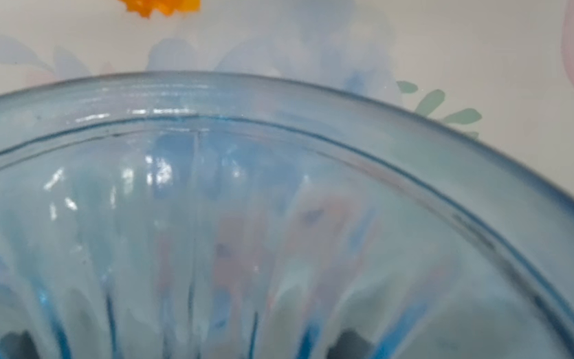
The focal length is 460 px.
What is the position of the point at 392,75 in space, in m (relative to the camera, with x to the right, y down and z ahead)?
(0.059, -0.059, 0.291)

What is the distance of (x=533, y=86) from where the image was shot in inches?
12.58

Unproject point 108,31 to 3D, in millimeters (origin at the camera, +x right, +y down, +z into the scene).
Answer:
(-97, -75, 231)

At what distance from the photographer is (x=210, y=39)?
0.250 metres

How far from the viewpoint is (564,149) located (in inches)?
13.74

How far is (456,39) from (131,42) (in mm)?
188

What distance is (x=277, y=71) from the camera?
0.270m

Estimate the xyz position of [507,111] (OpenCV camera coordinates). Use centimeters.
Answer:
(13.0, -4.3, 32.4)

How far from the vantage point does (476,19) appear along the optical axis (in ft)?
0.943

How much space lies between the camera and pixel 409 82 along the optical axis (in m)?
0.296

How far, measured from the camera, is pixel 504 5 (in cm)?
28.7

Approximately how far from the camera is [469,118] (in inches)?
12.58

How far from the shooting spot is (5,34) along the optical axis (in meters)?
0.216

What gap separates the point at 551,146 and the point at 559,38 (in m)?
0.068
